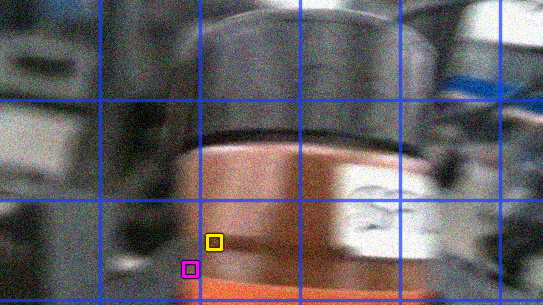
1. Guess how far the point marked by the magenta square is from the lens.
Approximately 2.6in
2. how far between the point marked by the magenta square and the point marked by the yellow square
Approximately 0.3in
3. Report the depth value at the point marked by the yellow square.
Approximately 2.5in
